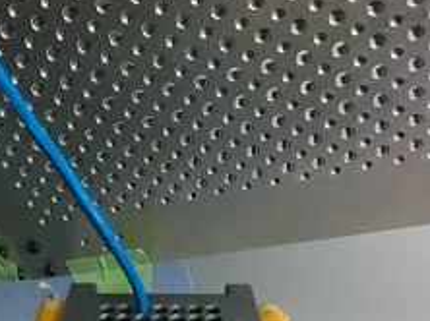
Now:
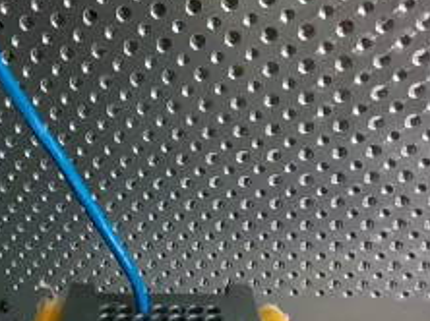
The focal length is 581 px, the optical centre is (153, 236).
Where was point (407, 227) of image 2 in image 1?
out of view
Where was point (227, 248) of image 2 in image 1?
[283, 123]
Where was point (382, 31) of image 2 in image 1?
out of view
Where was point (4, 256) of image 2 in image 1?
[24, 185]
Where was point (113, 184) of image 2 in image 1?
[137, 65]
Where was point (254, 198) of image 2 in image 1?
[311, 47]
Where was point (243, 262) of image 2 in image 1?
[303, 137]
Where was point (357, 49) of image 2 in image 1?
out of view
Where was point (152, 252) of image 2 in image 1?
[193, 146]
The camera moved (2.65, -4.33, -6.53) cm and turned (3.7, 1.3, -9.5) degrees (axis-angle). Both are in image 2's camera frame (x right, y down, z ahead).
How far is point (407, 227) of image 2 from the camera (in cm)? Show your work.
Match in image 1: out of view, so can't triangulate
Estimated depth: about 39.7 cm
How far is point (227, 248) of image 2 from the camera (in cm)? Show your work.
Match in image 1: (283, 123)
Lens distortion: small
With the camera's turn undone = (283, 123) rotated by (-3.7, -1.3, 9.5) degrees = (282, 183)
Disparity in y = 183 - 248 = -65 px
Pixels from centre = 183 - 236 = -53 px
Depth = (focal length * move down - pixels from centre * move ahead) / disparity = (581 * (-4.33) - (-53) * (-6.53)) / (-65) = (-2515.73 - 346.09) / (-65) = -2861.82 / (-65) = 44.0 cm
